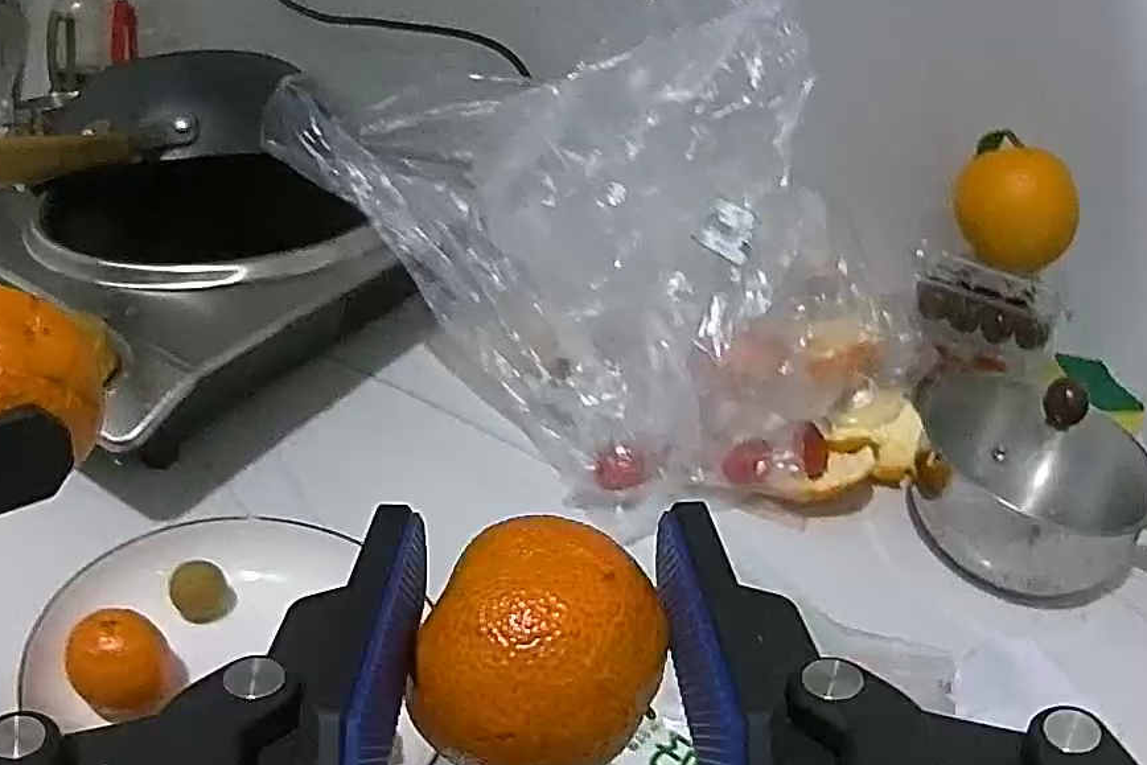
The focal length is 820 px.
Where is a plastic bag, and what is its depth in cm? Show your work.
Location: (613, 242)
Endpoints: (543, 84), (638, 491)
Apparent size = √((638 - 543)² + (491 - 84)²) = 418 px
True size ≈ 21.8 cm
Distance from the camera = focal length × true size / apparent size = 820 × 21.8 / 418 = 42.8 cm
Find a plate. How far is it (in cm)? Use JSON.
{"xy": [275, 564], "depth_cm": 34.4}
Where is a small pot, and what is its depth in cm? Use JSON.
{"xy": [1002, 463], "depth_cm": 38.4}
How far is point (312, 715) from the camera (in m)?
0.074
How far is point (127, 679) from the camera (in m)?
0.254
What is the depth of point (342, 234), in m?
0.509
